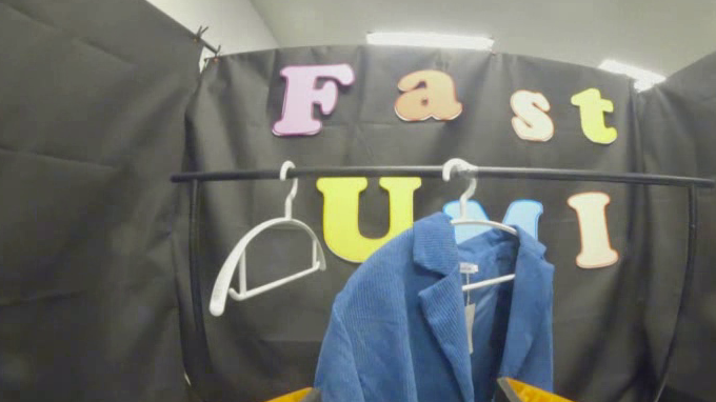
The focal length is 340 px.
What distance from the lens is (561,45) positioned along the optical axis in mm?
2168

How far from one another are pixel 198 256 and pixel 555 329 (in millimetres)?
1105

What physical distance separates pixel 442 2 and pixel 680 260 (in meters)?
2.524

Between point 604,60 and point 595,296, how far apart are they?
8.157 feet

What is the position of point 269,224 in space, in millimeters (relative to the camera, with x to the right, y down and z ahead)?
(-121, 35, 443)

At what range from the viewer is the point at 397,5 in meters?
2.341

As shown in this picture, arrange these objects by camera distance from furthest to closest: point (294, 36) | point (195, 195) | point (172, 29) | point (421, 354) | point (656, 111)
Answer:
point (294, 36)
point (172, 29)
point (656, 111)
point (195, 195)
point (421, 354)

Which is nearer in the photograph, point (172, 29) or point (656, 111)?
point (656, 111)

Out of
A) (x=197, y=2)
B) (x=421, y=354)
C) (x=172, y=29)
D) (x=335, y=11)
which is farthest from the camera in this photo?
(x=335, y=11)

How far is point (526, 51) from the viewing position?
7.961ft

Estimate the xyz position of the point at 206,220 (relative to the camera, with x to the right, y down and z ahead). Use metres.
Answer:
(-0.543, 0.071, 1.115)

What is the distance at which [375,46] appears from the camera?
1284mm

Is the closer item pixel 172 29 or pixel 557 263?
pixel 557 263

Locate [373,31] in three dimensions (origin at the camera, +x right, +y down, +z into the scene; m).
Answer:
(0.083, -1.787, 2.748)

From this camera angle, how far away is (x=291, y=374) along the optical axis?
38.02 inches

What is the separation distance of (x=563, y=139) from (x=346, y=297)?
117.9cm

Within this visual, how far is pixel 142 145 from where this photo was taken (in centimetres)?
101.4

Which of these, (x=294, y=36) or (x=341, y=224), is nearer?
(x=341, y=224)

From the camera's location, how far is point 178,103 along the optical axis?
1.190m

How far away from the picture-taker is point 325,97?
48.13 inches

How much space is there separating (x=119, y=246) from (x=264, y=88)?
85.9 cm

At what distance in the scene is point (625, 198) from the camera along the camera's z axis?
3.167 ft

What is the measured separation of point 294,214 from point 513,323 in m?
0.830
